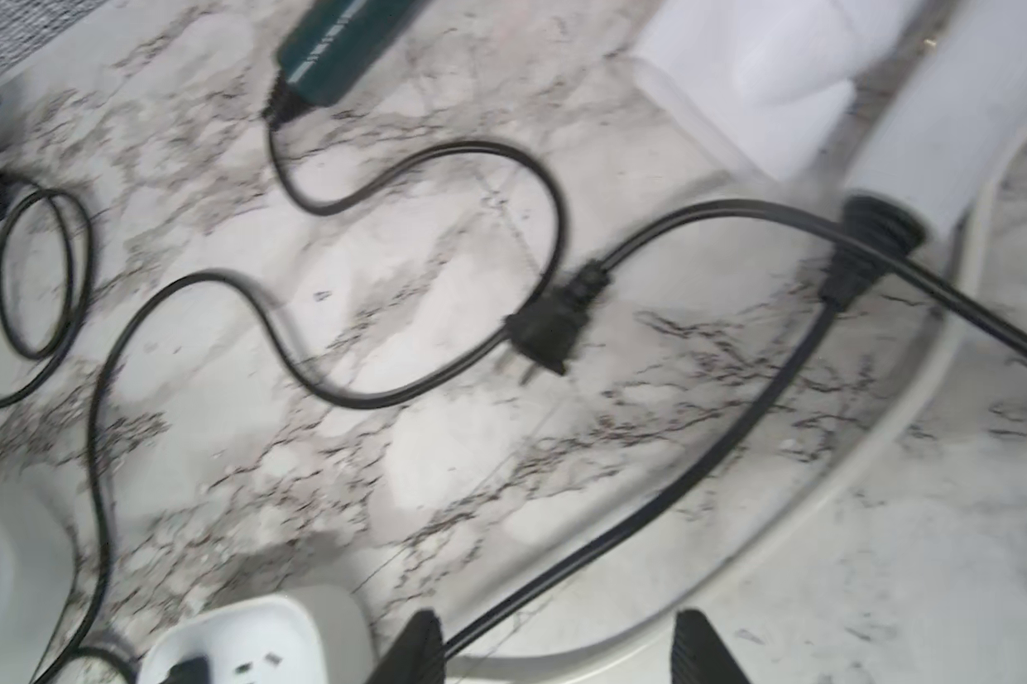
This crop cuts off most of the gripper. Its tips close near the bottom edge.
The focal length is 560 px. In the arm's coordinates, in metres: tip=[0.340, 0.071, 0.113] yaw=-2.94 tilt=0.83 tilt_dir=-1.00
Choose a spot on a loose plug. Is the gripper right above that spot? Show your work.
Loose plug: at (550, 333)
Where the gripper would land: (675, 584)
Offset right in the image ≈ -0.037 m
Offset up in the image ≈ 0.079 m
Image right, in the arm's axes = (cos(yaw), sin(yaw)) = (cos(-2.94), sin(-2.94)) = (-0.980, -0.200)
Image up, in the arm's axes = (-sin(yaw), cos(yaw)) = (0.200, -0.980)
Move = offset right * image right + offset up * image up = -0.037 * (-0.980, -0.200) + 0.079 * (0.200, -0.980) = (0.052, -0.070) m
Target = tip + move = (0.340, 0.071) + (0.052, -0.070) = (0.392, 0.001) m
Length of the move = sqrt(0.052^2 + (-0.070)^2) = 0.087 m
Lined up (within 0.02 m)? 0.087 >= 0.02, so no
